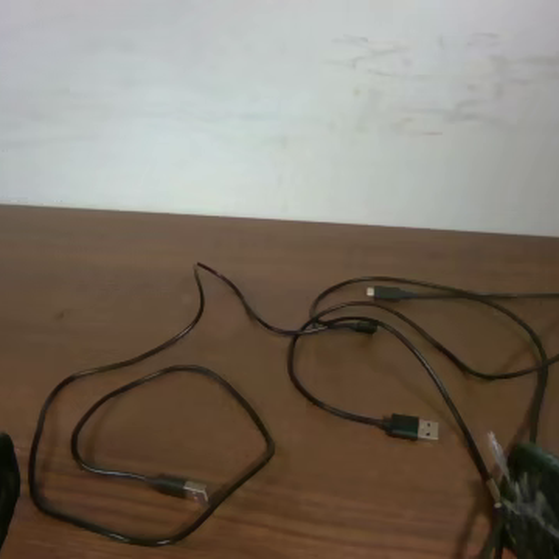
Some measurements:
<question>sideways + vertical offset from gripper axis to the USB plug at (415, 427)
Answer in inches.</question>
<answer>Move 3.8 in right and 6.0 in down.</answer>
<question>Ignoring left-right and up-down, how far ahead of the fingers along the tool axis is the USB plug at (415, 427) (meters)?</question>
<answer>The USB plug at (415, 427): 0.185 m.</answer>
